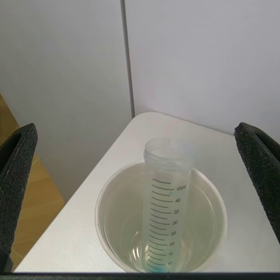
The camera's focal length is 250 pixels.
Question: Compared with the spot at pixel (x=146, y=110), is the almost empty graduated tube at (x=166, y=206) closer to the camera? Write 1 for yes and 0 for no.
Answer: 1

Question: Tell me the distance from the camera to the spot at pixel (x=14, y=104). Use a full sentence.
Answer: The range from the camera to the spot at pixel (x=14, y=104) is 65.6 cm.

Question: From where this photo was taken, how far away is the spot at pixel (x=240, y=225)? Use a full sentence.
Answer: The spot at pixel (x=240, y=225) appears at a camera distance of 25.9 cm.

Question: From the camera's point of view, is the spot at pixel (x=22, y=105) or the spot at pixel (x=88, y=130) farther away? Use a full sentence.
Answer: Between the spot at pixel (x=88, y=130) and the spot at pixel (x=22, y=105), the object deeper in the scene is the spot at pixel (x=22, y=105).

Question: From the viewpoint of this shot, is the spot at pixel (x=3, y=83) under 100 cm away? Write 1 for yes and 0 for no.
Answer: 1

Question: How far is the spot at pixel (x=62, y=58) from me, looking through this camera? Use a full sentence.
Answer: In camera coordinates, the spot at pixel (x=62, y=58) has a depth of 39.8 cm.

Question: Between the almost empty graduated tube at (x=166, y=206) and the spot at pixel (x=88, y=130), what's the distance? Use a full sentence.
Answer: Taking depth into account, the almost empty graduated tube at (x=166, y=206) and the spot at pixel (x=88, y=130) are 37.9 cm apart.

